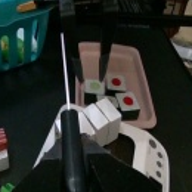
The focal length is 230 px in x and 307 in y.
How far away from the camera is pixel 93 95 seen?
0.445m

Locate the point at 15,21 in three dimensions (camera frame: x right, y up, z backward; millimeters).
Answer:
(-150, 104, -421)

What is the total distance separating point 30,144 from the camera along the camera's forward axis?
37.8 centimetres

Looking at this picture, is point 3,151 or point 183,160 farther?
point 183,160

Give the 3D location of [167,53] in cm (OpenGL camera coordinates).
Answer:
(17.9, 7.9, -61.8)

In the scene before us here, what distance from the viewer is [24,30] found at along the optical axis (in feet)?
1.488

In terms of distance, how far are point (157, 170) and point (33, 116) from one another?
0.736ft

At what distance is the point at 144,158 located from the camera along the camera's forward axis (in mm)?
343

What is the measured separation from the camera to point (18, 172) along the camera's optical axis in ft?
1.118

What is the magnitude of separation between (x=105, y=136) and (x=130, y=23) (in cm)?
42.7

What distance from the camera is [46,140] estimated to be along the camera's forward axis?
36.7 centimetres

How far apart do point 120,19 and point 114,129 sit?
1.332 ft

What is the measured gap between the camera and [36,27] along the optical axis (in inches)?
20.15

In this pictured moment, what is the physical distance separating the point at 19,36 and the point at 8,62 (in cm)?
5.2

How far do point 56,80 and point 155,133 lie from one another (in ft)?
0.705

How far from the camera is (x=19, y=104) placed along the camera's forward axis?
434mm

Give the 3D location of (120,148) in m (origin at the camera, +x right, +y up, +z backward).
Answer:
(0.037, -0.062, -0.366)

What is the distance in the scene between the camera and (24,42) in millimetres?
475

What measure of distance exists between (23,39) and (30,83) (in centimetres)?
8.3
